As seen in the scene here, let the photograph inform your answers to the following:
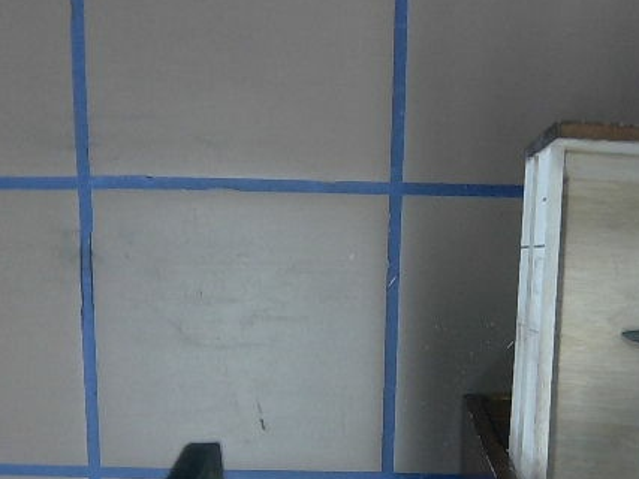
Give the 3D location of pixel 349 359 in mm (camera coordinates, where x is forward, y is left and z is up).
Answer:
(552, -24, -96)

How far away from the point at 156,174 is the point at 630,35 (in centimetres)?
37.3

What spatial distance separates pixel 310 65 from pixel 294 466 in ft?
1.036

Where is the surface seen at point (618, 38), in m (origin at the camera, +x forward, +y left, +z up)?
(0.515, -0.224, 0.151)

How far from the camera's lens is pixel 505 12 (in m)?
0.520

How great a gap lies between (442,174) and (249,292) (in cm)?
17.6

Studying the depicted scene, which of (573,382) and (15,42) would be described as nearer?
(573,382)

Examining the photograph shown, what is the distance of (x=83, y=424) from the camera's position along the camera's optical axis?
1.882 feet

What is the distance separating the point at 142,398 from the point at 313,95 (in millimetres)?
275

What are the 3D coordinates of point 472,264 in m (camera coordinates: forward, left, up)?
(0.537, -0.119, -0.019)

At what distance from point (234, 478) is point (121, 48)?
345 millimetres

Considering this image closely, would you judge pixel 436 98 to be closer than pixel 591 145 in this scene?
No

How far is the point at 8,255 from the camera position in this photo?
1.857 feet

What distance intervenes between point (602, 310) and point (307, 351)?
0.233 m

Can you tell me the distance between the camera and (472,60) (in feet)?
1.723

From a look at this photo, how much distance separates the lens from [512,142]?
528mm

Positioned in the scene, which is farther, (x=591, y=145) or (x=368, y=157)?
(x=368, y=157)

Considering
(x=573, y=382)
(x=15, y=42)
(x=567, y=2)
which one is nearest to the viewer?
(x=573, y=382)

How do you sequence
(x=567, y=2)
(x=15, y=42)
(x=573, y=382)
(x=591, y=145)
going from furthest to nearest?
(x=15, y=42), (x=567, y=2), (x=573, y=382), (x=591, y=145)

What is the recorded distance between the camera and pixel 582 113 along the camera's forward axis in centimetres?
52.1

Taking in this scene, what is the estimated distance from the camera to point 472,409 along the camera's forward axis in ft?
1.668

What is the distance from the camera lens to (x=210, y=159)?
21.55 inches

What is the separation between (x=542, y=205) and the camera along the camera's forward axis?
1.276ft
